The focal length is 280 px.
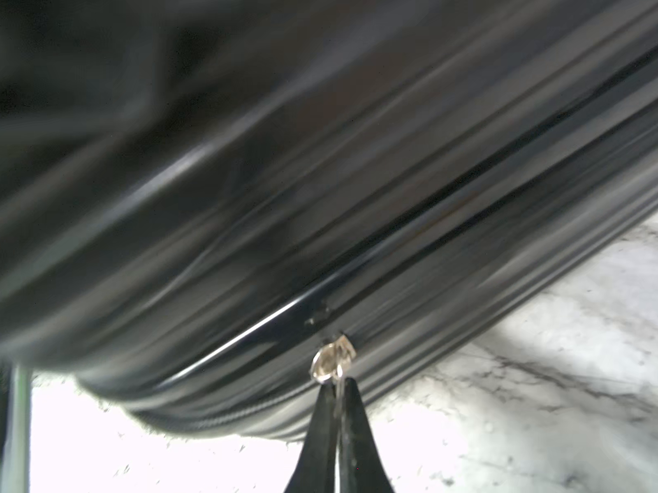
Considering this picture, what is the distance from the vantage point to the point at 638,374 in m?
0.14

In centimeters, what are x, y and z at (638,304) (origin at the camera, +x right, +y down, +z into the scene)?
(17.7, 3.1, 15.1)

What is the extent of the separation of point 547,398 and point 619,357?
0.04 metres

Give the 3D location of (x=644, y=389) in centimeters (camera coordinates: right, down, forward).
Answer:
(15.7, 6.6, 13.3)

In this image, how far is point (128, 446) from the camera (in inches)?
9.62

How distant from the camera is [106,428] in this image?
10.44 inches

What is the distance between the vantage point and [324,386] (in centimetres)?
8.7

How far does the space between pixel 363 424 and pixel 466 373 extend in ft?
0.41

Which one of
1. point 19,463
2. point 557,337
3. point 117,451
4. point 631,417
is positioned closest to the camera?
point 631,417

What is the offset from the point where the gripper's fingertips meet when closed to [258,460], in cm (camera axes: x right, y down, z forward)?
(-5.2, 8.7, 9.6)

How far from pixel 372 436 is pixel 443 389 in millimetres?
121

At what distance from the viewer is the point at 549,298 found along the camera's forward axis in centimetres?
17.1

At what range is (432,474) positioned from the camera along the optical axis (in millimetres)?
151

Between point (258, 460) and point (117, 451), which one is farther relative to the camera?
point (117, 451)

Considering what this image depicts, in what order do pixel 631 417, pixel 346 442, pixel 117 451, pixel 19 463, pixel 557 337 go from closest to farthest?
1. pixel 346 442
2. pixel 631 417
3. pixel 557 337
4. pixel 117 451
5. pixel 19 463

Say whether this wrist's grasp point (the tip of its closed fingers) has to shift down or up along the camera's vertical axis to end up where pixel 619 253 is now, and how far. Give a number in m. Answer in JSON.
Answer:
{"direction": "up", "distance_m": 0.044}

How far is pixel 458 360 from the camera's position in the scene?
17.4cm

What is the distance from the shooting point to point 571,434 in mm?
136

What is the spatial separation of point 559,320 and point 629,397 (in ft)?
0.14

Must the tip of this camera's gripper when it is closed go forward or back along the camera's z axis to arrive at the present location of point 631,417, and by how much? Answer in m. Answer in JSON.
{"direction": "forward", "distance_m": 0.034}

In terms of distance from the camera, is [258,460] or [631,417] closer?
[631,417]

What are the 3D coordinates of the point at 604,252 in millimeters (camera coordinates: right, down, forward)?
(178, 3, 171)

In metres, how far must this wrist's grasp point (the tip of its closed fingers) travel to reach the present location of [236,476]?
0.15

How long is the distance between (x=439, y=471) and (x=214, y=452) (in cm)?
15.7

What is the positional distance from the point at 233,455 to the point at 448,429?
0.15 m

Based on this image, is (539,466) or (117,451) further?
(117,451)

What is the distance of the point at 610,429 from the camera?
131 mm
